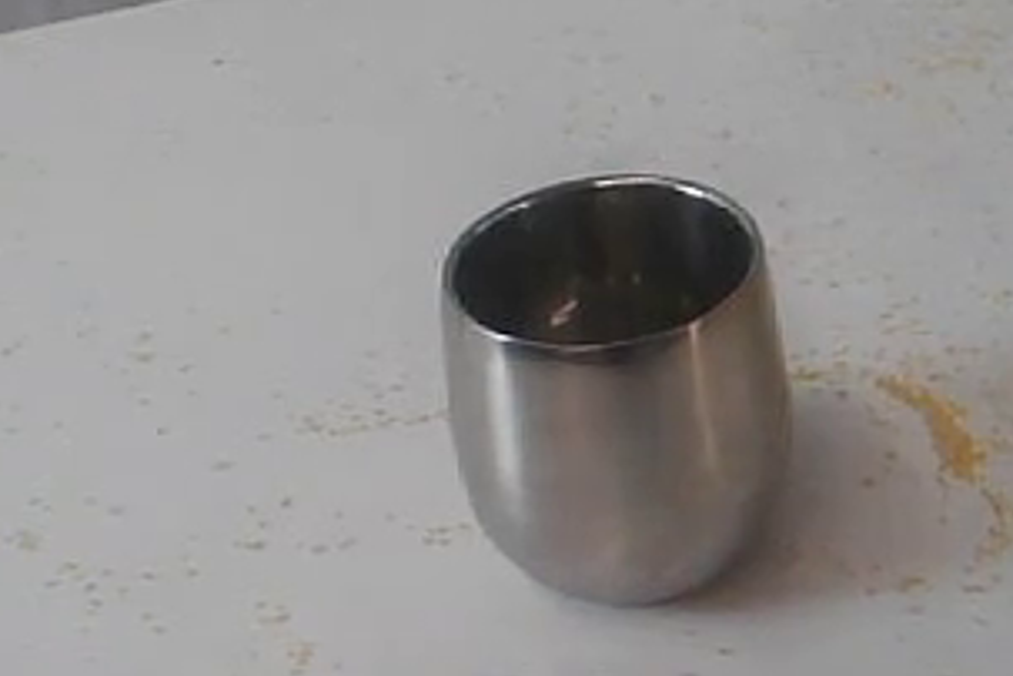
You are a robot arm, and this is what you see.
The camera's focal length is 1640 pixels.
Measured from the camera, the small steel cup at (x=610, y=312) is 36.7 cm away.
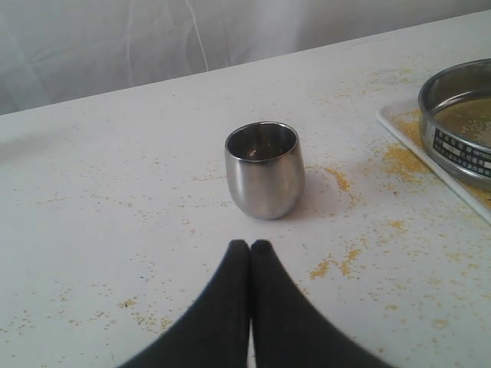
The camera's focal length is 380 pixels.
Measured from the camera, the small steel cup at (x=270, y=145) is 36.3 cm away.
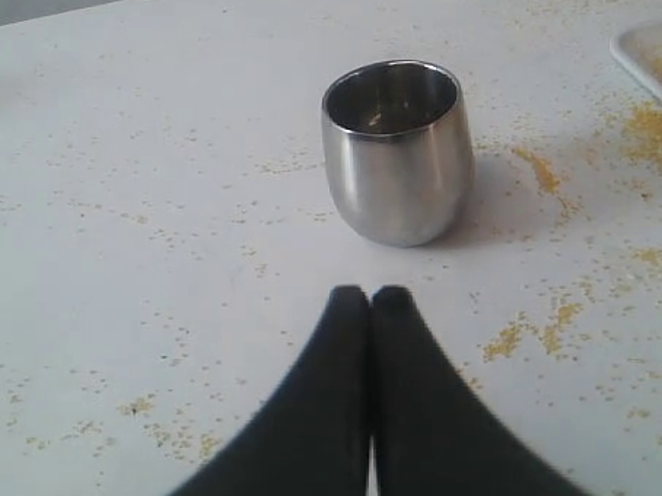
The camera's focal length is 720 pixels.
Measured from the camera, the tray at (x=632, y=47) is 48.2 cm away.
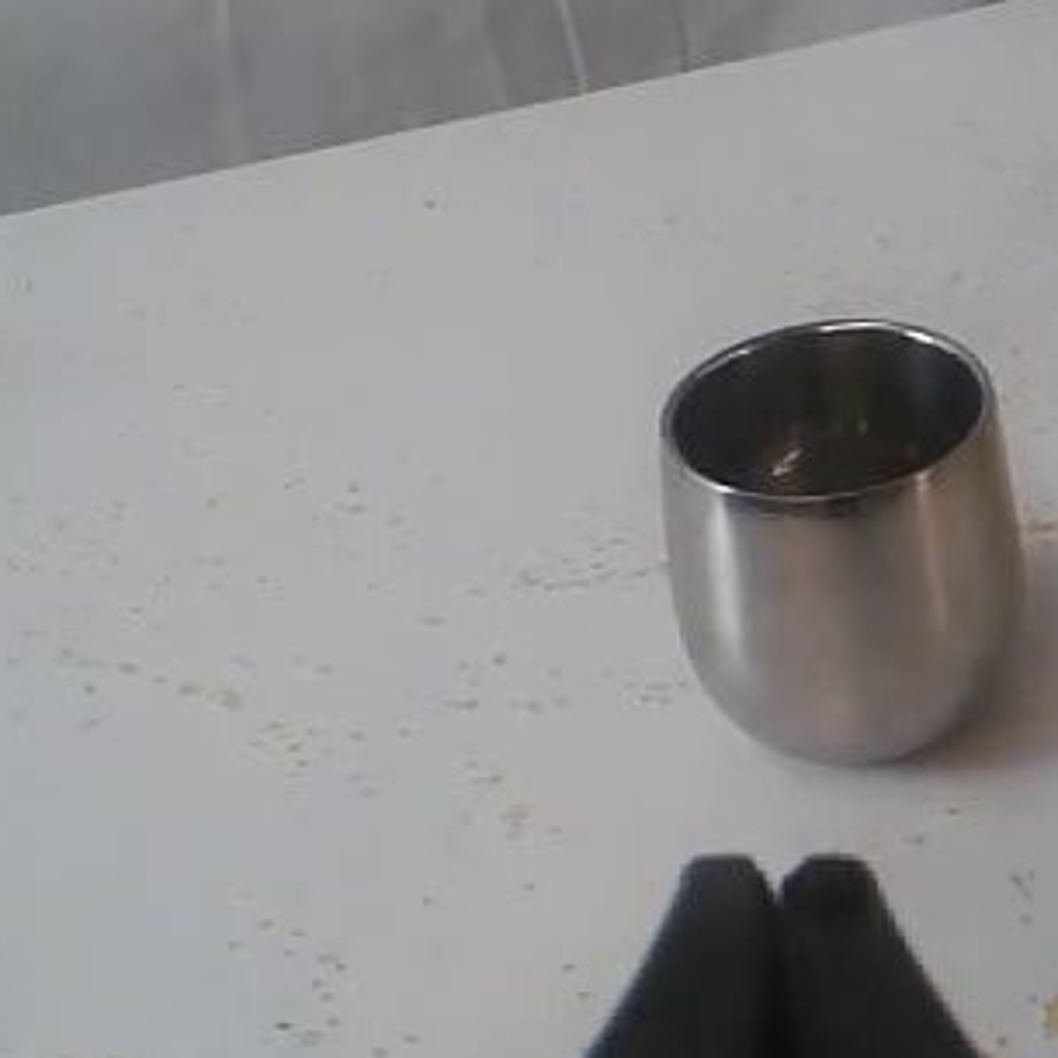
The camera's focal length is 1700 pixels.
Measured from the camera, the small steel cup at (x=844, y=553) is 31.0 cm away.
